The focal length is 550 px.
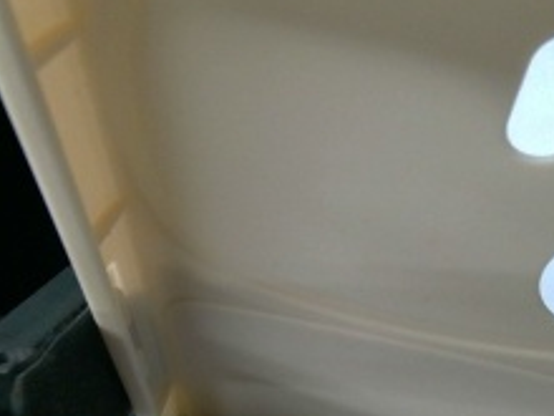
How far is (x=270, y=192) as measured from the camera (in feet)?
0.233

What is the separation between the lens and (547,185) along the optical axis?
6.1cm

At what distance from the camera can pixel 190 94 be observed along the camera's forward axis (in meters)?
0.067

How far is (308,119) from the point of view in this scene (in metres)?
0.065

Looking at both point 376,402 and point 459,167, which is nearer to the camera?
point 459,167

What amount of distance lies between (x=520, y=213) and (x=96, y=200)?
0.170 ft

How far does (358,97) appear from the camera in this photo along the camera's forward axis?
6.2 centimetres

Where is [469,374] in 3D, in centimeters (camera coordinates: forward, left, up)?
(7.8, -2.9, -2.5)

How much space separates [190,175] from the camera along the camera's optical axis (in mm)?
73

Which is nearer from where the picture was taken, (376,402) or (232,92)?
(232,92)

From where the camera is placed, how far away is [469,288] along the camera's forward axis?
0.071 meters

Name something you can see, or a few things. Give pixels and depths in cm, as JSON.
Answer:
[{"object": "cream plastic panel", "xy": [363, 182], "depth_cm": 6.7}]

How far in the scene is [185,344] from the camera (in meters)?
0.088

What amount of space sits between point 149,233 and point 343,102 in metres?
0.033

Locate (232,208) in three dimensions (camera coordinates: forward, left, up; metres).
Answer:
(0.074, 0.006, 0.000)

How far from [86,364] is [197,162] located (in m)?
0.032

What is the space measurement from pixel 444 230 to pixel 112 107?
4.4 cm
